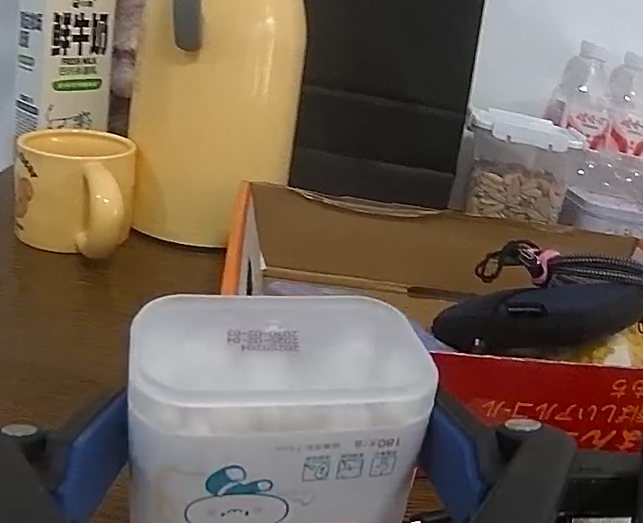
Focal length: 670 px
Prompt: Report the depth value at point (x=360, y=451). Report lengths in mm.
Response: approx. 116 mm

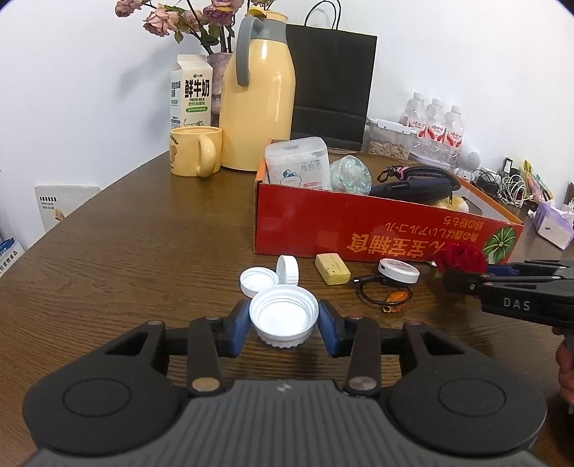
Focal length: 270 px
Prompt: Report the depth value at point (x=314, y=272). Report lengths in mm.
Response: approx. 240 mm

